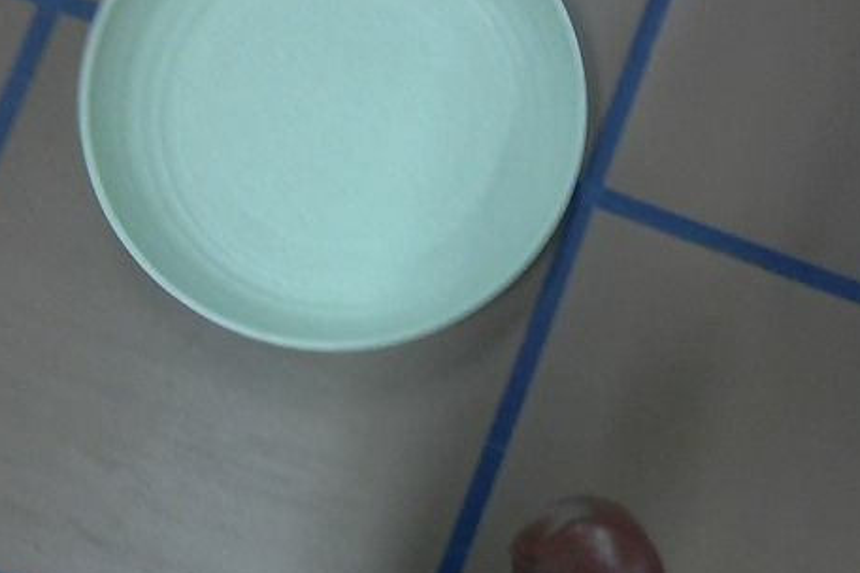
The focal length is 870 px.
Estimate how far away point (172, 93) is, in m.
0.36
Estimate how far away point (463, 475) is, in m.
0.37
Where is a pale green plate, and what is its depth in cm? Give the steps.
Pixel: (332, 87)
Endpoints: (80, 106), (585, 106)
Size in the image = 585 − 80 = 505 px
Physical size ≈ 19.8 cm
Distance from the camera = focal length × physical size ÷ size in the image = 870 × 19.8 ÷ 505 = 34.1 cm
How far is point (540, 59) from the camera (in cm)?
36.6
